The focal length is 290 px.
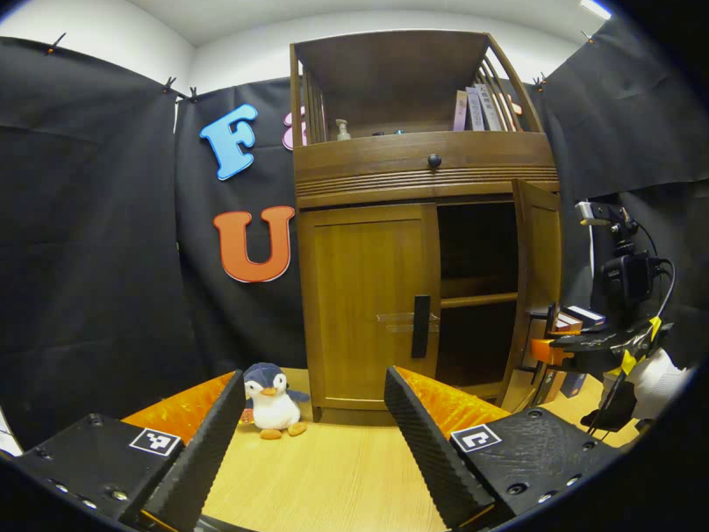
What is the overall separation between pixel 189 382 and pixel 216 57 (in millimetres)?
1976

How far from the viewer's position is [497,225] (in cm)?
76.7

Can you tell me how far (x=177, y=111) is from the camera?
0.83m

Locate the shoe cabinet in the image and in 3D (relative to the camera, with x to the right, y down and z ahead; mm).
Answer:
[414, 185], at (112, -163, 484)

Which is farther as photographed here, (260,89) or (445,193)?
(260,89)

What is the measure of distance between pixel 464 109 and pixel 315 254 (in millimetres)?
604

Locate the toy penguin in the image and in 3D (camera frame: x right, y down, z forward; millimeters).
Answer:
[269,389], at (-168, 296, 517)

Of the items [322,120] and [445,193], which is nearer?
[445,193]

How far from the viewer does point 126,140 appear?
2.023 feet

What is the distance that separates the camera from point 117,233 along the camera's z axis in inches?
24.61

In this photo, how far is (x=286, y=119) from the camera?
2.932 feet

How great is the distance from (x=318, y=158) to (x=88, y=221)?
0.70 meters

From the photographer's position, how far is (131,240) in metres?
0.68

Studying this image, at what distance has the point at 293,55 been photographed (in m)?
0.51

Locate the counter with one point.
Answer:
[322,484]

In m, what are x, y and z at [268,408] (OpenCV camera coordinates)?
(-0.176, 0.360, 0.525)

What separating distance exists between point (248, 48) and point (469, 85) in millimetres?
1316

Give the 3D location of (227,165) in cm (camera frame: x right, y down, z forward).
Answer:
(-46.1, -42.1, 89.8)

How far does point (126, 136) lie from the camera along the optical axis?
0.61 metres

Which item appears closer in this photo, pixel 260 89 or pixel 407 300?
pixel 407 300
